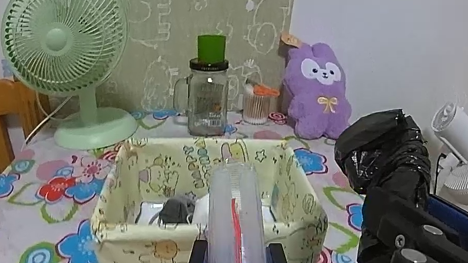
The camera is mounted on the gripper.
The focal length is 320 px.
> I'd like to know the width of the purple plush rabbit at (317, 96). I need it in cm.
13.2
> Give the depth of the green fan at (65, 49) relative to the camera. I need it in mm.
401
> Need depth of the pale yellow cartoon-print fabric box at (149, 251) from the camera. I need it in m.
0.240
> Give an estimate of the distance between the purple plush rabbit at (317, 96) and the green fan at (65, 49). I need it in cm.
46.0
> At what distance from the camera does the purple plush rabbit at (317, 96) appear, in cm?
60.1
